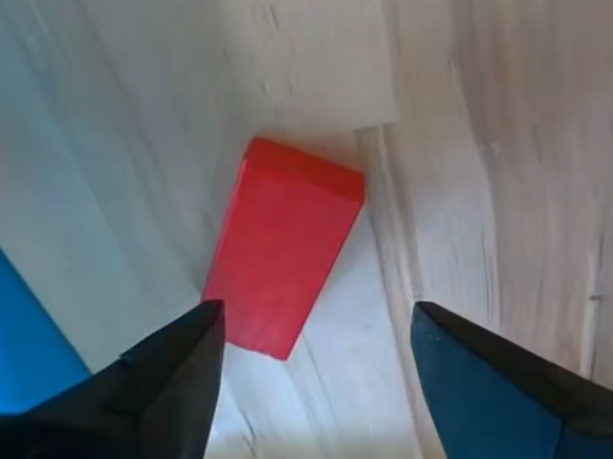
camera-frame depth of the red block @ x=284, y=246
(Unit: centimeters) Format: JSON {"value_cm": 11.9}
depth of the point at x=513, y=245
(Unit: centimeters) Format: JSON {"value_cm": 13.0}
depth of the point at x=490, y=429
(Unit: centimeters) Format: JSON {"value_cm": 7.6}
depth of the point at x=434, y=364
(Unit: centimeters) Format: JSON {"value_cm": 9.5}
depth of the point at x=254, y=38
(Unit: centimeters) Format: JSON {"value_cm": 10.7}
